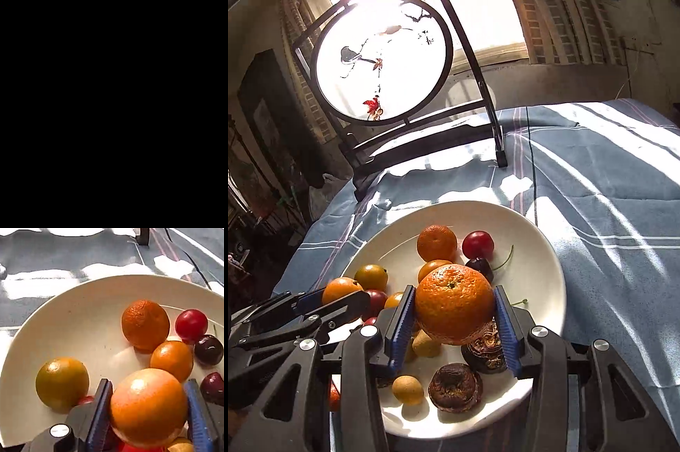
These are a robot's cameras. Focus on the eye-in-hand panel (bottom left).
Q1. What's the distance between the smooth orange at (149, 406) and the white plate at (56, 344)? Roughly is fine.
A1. 5 in

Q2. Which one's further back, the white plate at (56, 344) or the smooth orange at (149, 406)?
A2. the white plate

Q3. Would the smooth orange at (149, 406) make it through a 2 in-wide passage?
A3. yes

